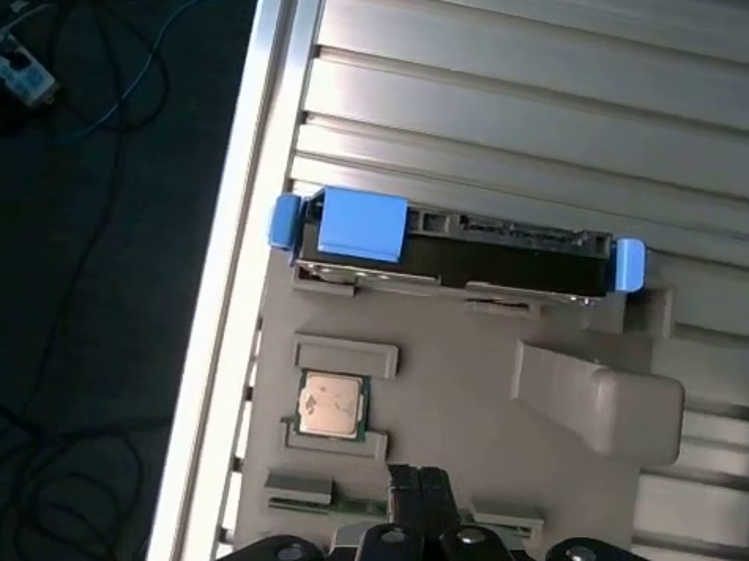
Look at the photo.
Which object is physically narrower, the processor chip at pixel (331, 397) or the power strip at pixel (26, 78)?

The processor chip

To get to the processor chip at pixel (331, 397), what vertical direction in the photo does the power strip at pixel (26, 78) need to move in?

Down

So to get the processor chip at pixel (331, 397) to the power strip at pixel (26, 78), are we moving it closer to the camera or farther from the camera?

Farther

For the processor chip at pixel (331, 397) to end up at the power strip at pixel (26, 78), does it shift right or left?

Left

